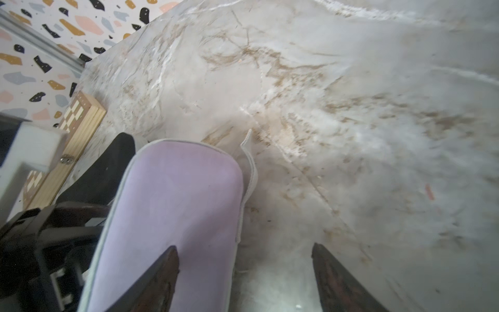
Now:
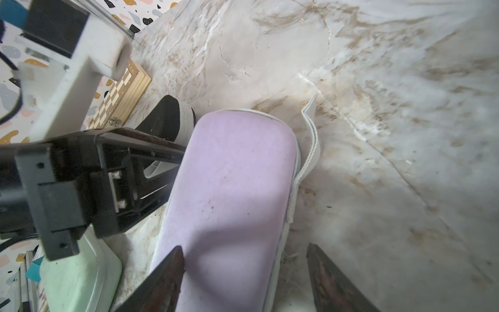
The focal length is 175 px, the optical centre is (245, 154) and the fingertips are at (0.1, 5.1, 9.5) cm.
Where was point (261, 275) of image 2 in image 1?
[218, 295]
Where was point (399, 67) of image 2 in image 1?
[309, 103]
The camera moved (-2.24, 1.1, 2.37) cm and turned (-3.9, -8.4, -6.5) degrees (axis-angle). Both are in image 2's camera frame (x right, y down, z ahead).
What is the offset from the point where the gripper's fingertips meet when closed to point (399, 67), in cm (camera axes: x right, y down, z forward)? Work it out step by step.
Same point in image 1: (309, 103)
Lens distortion: small
With the camera's turn undone = (309, 103) rotated by (3.9, 8.4, 6.5) degrees = (349, 96)
Shift in x = 349 - 399 = -50 px
Pixels from centre = 349 - 245 = 104 px
Depth = (focal length · move right - pixels from centre · move ahead) / shift = (175 · (-2.24) - 104 · 2.37) / (-50) = (-392 - 246.48) / (-50) = -638.48 / (-50) = 12.8 cm
Right of the camera ≈ 11.3 cm
Down from the camera ≈ -5.9 cm
From the fingertips = (right, down, depth) - fingertips = (11.3, -5.9, 12.8) - (0.1, 5.1, 9.5) = (11.2, -11.0, 3.3) cm
Would closing now pinch that exact spot? no
